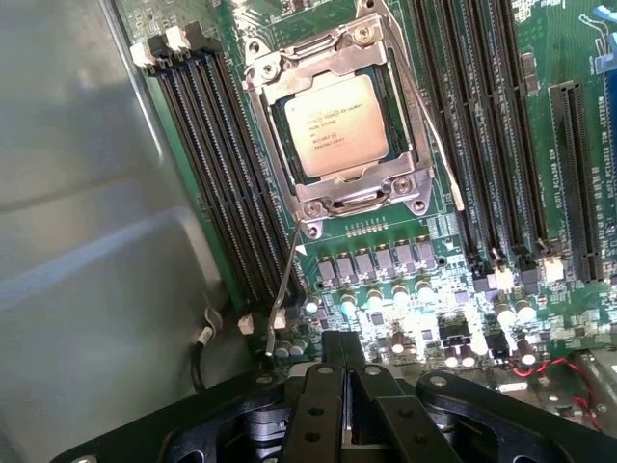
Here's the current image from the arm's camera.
Pixel 576,147 appears at a camera distance of 16 centimeters.
Pixel 206,142 appears at a camera distance of 19 centimeters.
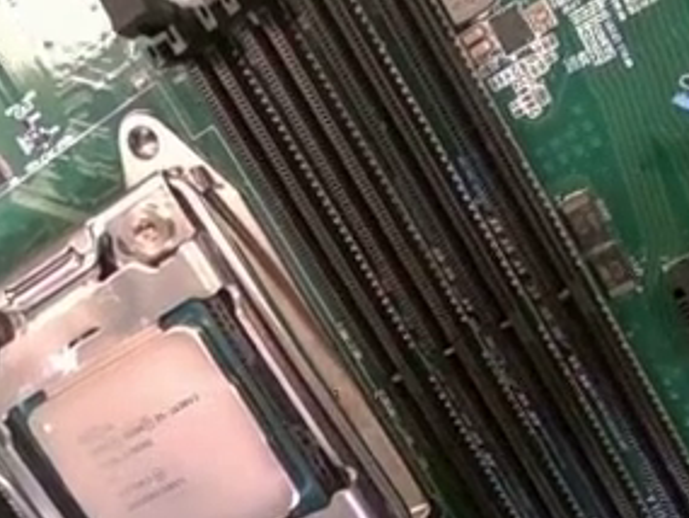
Pixel 325,102 appears at a camera distance of 14 centimeters.
Pixel 441,148 appears at a camera distance of 14 centimeters.
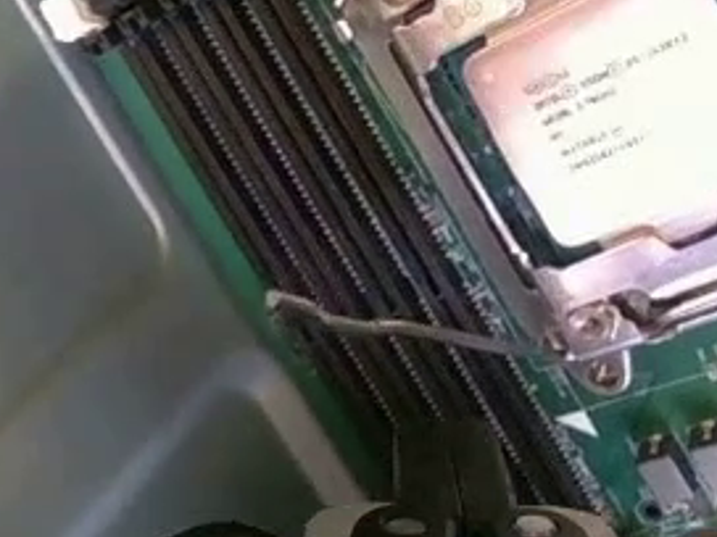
Pixel 185,201 appears at a camera distance of 21 centimeters.
Pixel 286,506 appears at a camera distance of 22 centimeters.
